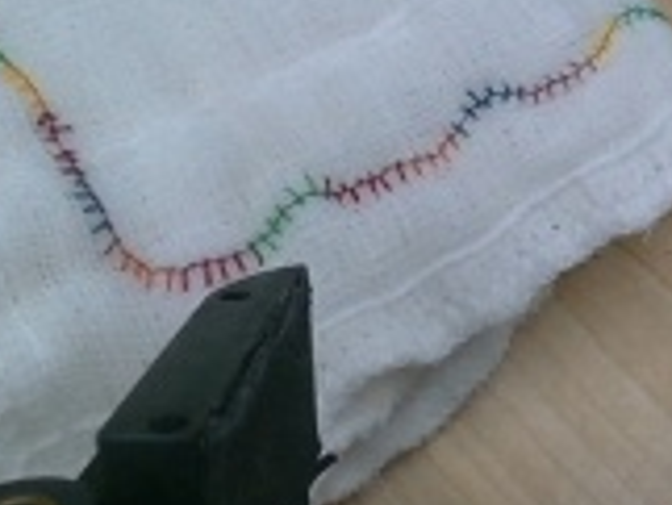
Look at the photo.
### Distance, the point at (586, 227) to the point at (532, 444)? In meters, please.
0.038 m

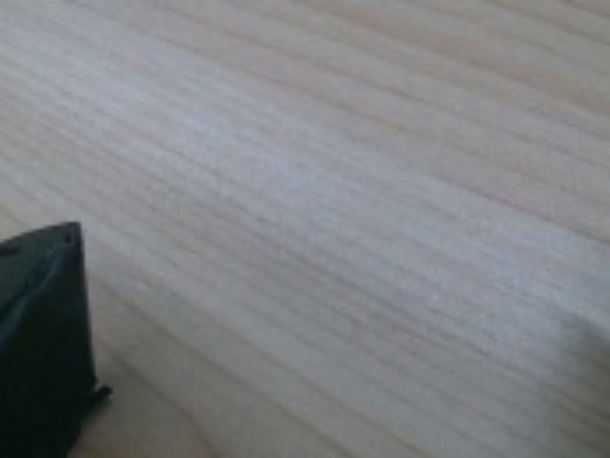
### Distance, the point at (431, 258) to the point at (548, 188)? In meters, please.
0.023 m

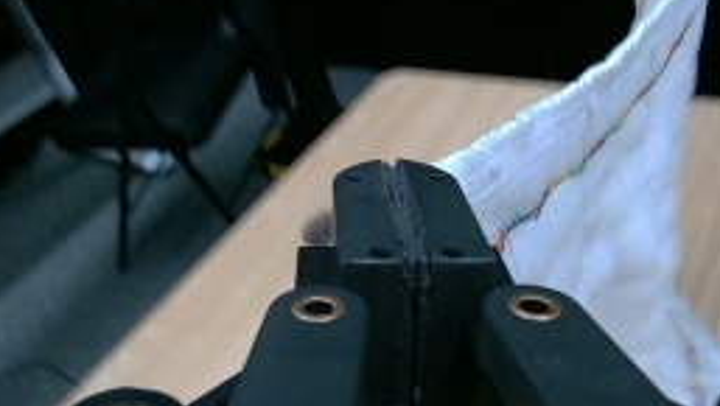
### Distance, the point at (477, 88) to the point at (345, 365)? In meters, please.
0.577 m

